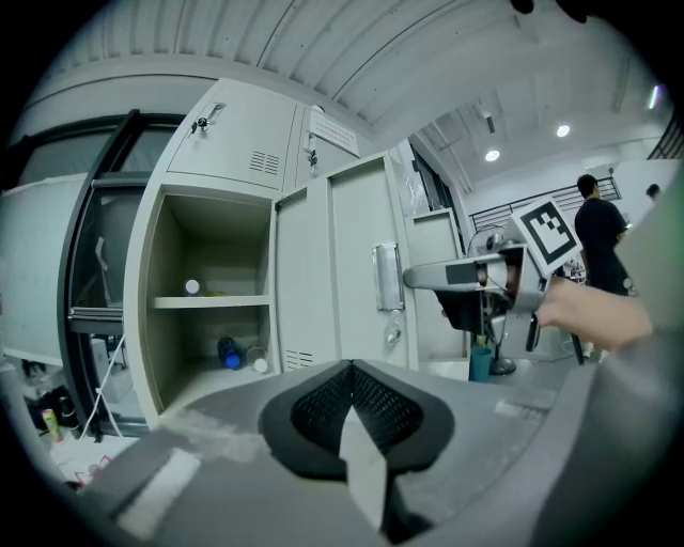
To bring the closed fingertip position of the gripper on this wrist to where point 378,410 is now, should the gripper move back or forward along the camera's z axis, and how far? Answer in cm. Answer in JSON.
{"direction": "back", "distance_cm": 3.7}

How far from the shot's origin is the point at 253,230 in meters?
0.474

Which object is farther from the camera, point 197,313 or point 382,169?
point 197,313

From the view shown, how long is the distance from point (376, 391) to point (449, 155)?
5697 mm

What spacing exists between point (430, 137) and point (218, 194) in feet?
16.256

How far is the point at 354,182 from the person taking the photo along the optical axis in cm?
22.9

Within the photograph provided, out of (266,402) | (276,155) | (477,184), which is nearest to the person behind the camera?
(266,402)

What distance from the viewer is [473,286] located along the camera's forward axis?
0.427 ft

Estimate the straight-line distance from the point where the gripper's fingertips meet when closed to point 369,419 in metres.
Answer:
0.046

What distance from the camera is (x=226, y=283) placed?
55.1cm

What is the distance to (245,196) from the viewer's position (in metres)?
0.286

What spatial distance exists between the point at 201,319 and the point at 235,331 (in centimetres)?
14.1

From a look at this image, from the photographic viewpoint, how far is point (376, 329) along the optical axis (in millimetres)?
195

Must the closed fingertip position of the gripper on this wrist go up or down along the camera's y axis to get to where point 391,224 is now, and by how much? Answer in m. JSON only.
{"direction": "up", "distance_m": 0.120}

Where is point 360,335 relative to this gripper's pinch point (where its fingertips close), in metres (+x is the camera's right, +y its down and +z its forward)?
(0.012, 0.024, 0.097)

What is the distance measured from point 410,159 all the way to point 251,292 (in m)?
2.730

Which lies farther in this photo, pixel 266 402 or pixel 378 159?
pixel 378 159

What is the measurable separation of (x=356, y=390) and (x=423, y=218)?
458 mm

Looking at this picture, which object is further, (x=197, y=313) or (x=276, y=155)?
(x=197, y=313)

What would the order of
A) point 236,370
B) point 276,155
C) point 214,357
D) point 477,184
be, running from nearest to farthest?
point 276,155, point 236,370, point 214,357, point 477,184

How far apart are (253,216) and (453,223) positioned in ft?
1.749

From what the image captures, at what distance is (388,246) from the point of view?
7.67 inches

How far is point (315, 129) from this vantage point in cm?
41.7

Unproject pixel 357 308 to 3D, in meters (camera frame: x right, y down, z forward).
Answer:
(0.016, 0.042, 0.216)

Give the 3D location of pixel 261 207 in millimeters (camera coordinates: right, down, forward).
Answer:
(-201, -167, 342)

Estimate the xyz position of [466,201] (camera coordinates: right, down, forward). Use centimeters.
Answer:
(434.0, -274.5, 467.6)

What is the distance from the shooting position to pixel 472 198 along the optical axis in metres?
4.486
